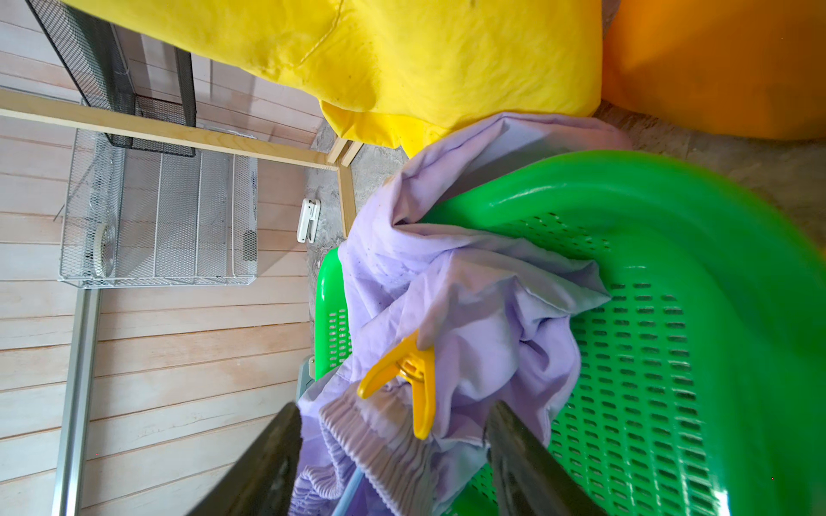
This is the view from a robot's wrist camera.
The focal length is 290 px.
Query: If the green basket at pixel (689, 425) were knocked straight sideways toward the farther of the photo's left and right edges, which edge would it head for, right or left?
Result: left
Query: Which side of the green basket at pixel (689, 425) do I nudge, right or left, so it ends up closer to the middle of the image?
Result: right
